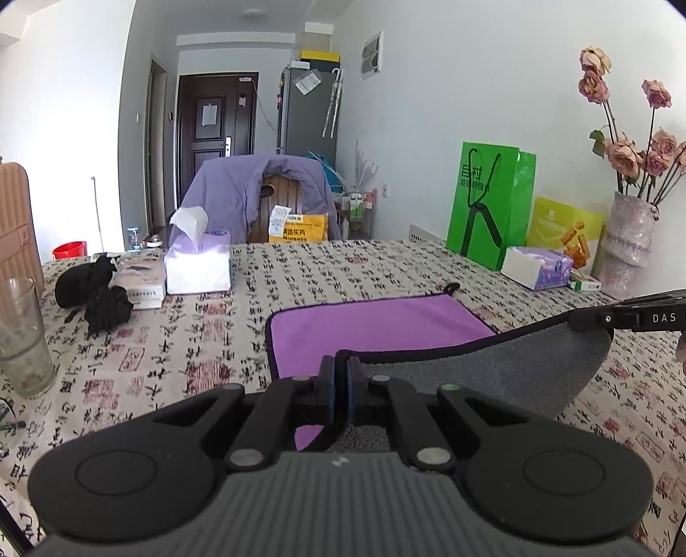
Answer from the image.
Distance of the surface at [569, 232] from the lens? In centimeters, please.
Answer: about 65.6 cm
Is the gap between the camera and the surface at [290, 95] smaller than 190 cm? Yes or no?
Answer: no
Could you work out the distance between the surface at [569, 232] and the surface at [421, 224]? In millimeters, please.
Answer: about 983 mm
